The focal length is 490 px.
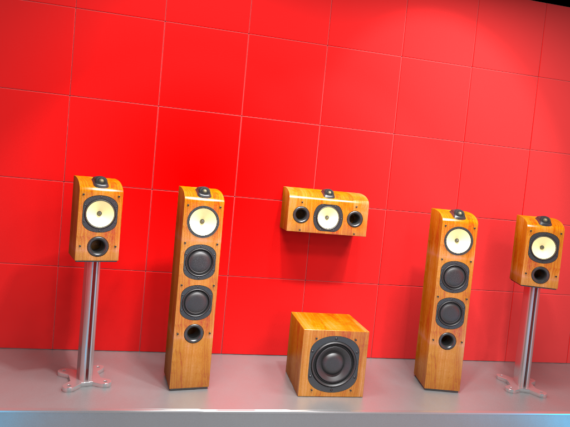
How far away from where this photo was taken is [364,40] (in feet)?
10.3

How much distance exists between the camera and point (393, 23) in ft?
10.4

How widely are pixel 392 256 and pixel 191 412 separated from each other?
64.5 inches

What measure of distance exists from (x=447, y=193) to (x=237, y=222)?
1.42m

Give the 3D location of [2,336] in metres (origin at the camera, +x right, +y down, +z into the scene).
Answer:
(-1.65, 0.72, 2.88)

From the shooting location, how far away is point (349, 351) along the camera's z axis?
2.63m

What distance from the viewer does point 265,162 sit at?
309cm

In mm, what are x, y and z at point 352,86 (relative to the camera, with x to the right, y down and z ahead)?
(432, -813, 3153)

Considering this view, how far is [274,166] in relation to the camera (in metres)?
3.10

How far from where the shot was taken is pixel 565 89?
343 cm

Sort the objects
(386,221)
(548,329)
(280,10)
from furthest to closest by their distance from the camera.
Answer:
(548,329)
(386,221)
(280,10)

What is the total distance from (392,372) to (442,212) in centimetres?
105

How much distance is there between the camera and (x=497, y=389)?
2.95 meters

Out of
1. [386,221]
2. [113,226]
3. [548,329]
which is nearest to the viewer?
[113,226]

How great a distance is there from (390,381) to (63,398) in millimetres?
1773

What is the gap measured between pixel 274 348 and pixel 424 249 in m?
1.20

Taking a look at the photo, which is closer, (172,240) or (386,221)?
(172,240)

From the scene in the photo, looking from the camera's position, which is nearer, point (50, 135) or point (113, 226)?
point (113, 226)

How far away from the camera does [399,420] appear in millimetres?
2507

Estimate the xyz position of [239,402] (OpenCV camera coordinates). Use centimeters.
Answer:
(-23, 94, 245)

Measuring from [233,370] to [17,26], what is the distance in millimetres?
2307

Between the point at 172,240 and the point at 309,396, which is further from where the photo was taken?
the point at 172,240

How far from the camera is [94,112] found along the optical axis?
2883 mm
